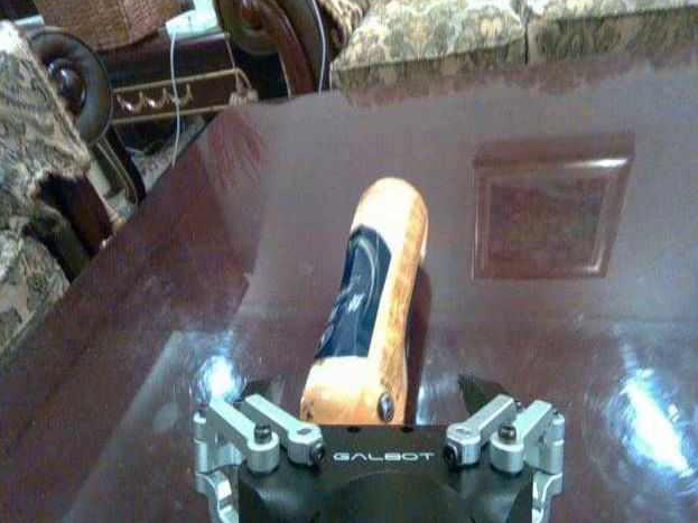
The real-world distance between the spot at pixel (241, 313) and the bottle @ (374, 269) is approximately 15cm.
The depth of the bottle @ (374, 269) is 24cm.
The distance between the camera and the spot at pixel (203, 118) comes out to 133cm.
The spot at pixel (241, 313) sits 34cm from the camera.
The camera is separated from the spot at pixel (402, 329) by 23cm.
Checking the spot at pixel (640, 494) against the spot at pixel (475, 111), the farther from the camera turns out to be the spot at pixel (475, 111).
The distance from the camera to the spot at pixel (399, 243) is 26cm.
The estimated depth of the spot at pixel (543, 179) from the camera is 36cm.
